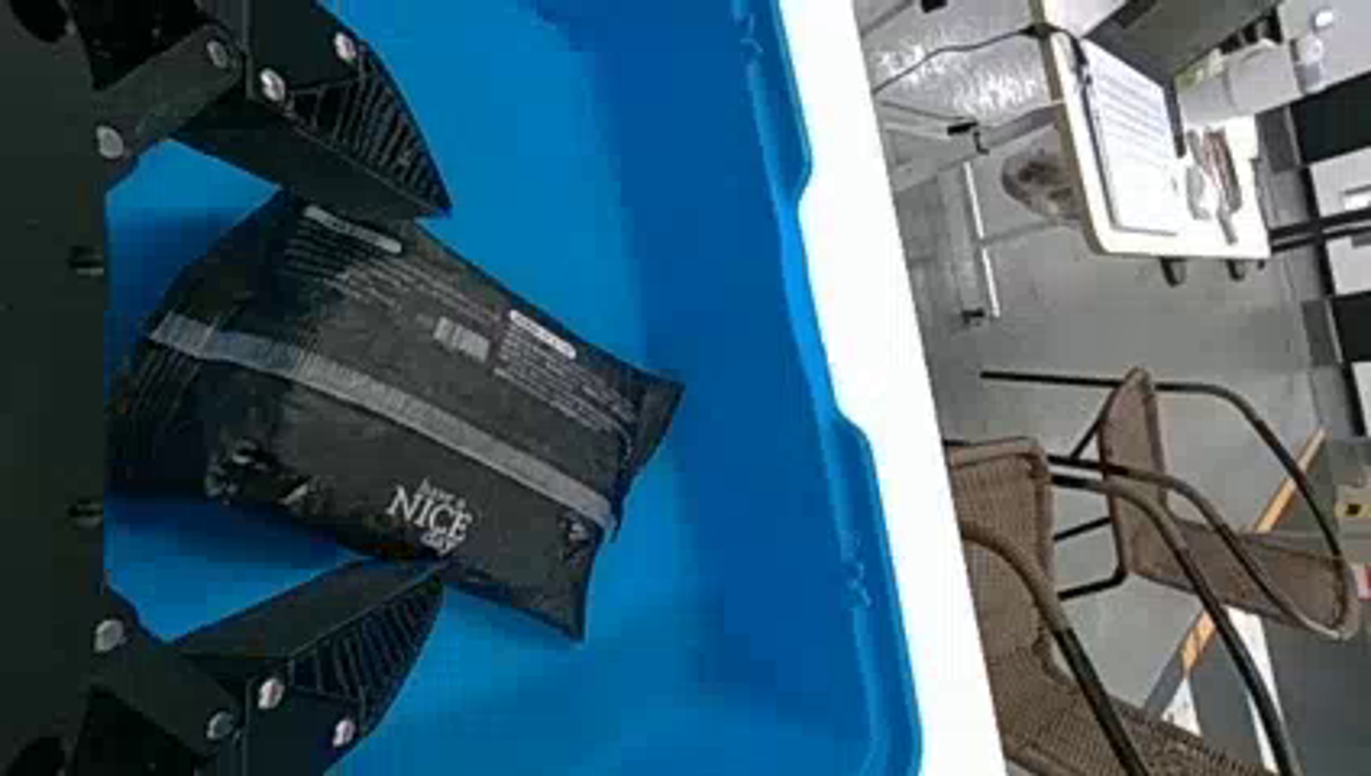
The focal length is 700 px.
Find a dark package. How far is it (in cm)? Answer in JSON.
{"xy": [354, 392], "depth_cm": 16.6}
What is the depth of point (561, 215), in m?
0.25
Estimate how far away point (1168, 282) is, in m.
3.56
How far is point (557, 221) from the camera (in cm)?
25.0
